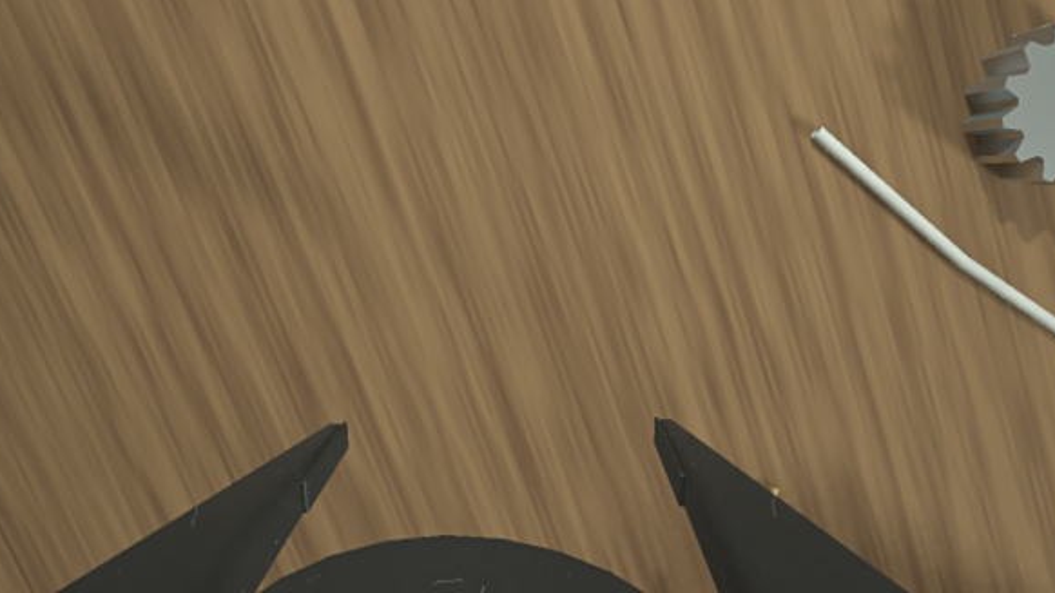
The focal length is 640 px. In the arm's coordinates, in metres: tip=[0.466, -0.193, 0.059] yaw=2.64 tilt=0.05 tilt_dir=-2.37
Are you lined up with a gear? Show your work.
Gear: at (1037, 104)
Going straight down, the gripper lands at: (508, 369)
Error right in the image ≈ 0.171 m
Error up in the image ≈ 0.090 m
Image right, in the arm's axes = (cos(yaw), sin(yaw)) = (cos(2.64), sin(2.64)) = (-0.877, 0.481)
Image up, in the arm's axes = (-sin(yaw), cos(yaw)) = (-0.481, -0.877)
Move = error right × image right + error up × image up = 0.171 × (-0.877, 0.481) + 0.090 × (-0.481, -0.877) = (-0.193, 0.003) m
New position = tip + move = (0.466, -0.193) + (-0.193, 0.003) = (0.273, -0.190) m
Length of the move = √((-0.193)² + 0.003²) = 0.193 m
Lined up (within 0.02 m)? 0.193 ≥ 0.02, so no
